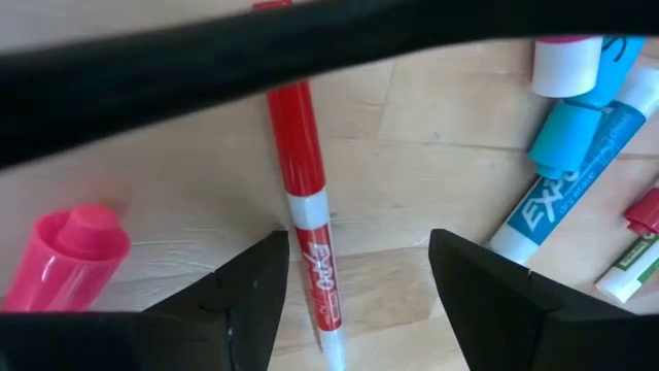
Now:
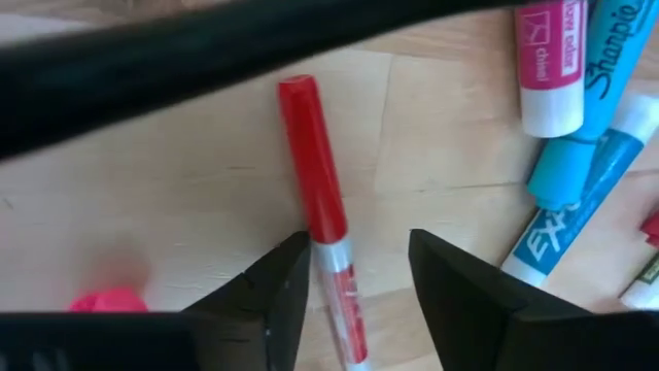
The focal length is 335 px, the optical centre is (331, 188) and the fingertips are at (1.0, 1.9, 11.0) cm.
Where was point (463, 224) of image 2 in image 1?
[462, 187]
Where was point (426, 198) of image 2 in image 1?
[428, 152]
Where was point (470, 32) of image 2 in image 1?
out of view
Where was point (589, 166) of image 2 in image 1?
[592, 136]
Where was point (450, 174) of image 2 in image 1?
[454, 129]
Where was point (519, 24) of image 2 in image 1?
out of view
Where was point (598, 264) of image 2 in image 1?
[582, 245]
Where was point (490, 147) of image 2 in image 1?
[497, 109]
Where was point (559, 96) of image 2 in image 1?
[575, 51]
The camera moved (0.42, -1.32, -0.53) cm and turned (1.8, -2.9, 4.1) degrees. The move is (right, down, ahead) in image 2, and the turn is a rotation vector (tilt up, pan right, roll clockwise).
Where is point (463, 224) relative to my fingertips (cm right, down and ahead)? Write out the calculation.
Same point in image 1: (462, 187)
Lens distortion: small
Without the rotation = (462, 187) rotated by (-1.8, 2.9, -4.1) degrees = (482, 187)
Parallax in y = 187 - 224 = -37 px
Pixels from centre = 187 - 188 = -1 px
Depth = (focal length × move down - pixels from centre × move ahead) / parallax = (335 × (-1.32) - (-1) × (-0.53)) / (-37) = (-442.2 - 0.53) / (-37) = -442.73 / (-37) = 12.0 cm
Right of the camera = (x - centre x) × depth / focal length = (463 - 331) × 12.0 / 335 = 4.7 cm
Down from the camera = (y - centre y) × depth / focal length = (224 - 188) × 12.0 / 335 = 1.3 cm
From the fingertips = (right, down, depth) - fingertips = (4.7, 1.3, 12.0) - (1.0, 1.9, 11.0) = (3.7, -0.6, 1.0) cm
Is that point where the fingertips would close? maybe
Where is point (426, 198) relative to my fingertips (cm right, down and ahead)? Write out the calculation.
Same point in image 1: (428, 152)
Lens distortion: small
Without the rotation = (428, 152) rotated by (-1.8, 2.9, -4.1) degrees = (444, 155)
Parallax in y = 155 - 198 = -43 px
Pixels from centre = 155 - 188 = -33 px
Depth = (focal length × move down - pixels from centre × move ahead) / parallax = (335 × (-1.32) - (-33) × (-0.53)) / (-43) = (-442.2 - 17.49) / (-43) = -459.69 / (-43) = 10.7 cm
Right of the camera = (x - centre x) × depth / focal length = (426 - 331) × 10.7 / 335 = 3.0 cm
Down from the camera = (y - centre y) × depth / focal length = (198 - 188) × 10.7 / 335 = 0.3 cm
From the fingertips = (right, down, depth) - fingertips = (3.0, 0.3, 10.7) - (1.0, 1.9, 11.0) = (2.0, -1.6, -0.3) cm
Is that point where the fingertips would close? maybe
